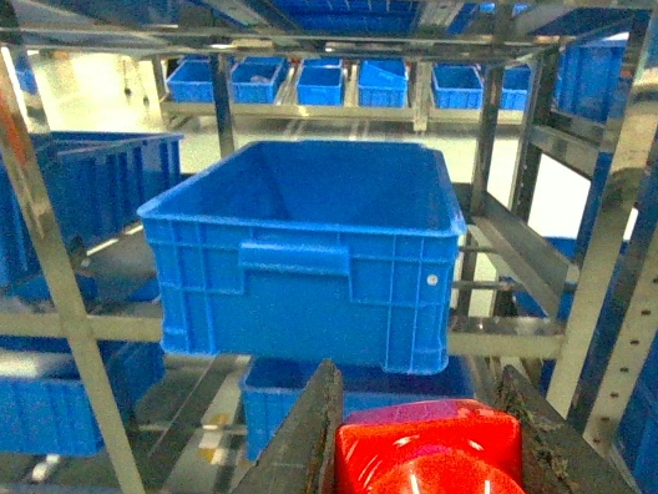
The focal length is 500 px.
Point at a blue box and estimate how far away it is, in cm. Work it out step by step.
Location: (300, 250)
Edge pixels: (146, 235), (454, 262)
Size in the image = sqrt((454 - 146)**2 + (262 - 235)**2) = 309 px
Physical size ~ 30.6 cm
Depth = focal length * physical size / size in the image = 500 * 30.6 / 309 = 49.5 cm
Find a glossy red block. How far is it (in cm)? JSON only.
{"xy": [428, 470], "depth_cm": 6.8}
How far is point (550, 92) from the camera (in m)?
1.129
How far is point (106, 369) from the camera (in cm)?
71.1
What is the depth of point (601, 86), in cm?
101.5
